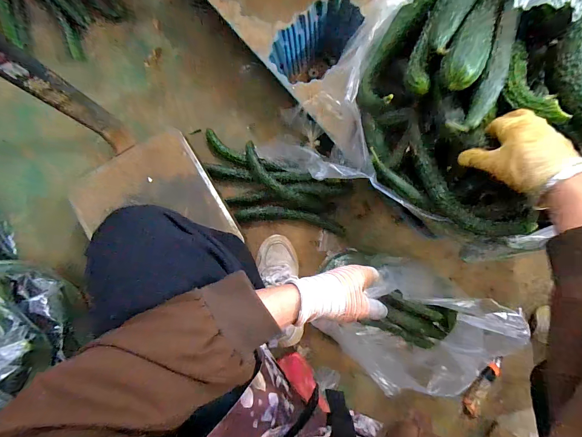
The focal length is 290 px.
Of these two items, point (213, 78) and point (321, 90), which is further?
point (213, 78)

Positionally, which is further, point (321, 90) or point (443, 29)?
point (321, 90)

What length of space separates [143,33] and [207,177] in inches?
19.01

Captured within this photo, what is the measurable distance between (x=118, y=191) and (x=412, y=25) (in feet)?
2.201

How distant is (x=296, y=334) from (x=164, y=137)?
0.546m

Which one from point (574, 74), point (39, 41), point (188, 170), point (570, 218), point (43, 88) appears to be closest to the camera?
point (570, 218)

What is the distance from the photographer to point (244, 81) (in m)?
0.803

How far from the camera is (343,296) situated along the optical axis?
325 millimetres

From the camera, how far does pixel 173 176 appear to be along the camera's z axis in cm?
68.0

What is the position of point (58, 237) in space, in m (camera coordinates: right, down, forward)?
(-0.690, 0.056, 0.871)

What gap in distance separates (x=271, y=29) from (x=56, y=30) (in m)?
0.595

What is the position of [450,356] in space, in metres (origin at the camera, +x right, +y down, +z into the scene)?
(0.269, 0.233, 0.494)

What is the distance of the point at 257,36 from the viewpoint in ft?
2.130

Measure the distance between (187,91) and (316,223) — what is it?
505mm

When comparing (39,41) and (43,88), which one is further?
(39,41)

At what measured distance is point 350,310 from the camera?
32.8cm

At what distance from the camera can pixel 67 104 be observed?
56.3 cm

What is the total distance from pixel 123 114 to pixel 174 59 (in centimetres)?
21.0

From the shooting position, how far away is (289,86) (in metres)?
0.635

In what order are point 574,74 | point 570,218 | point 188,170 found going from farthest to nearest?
point 188,170 > point 574,74 > point 570,218

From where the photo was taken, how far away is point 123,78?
30.98 inches

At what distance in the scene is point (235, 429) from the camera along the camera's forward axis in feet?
1.127

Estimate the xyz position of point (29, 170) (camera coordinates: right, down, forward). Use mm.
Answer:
(-753, -138, 844)
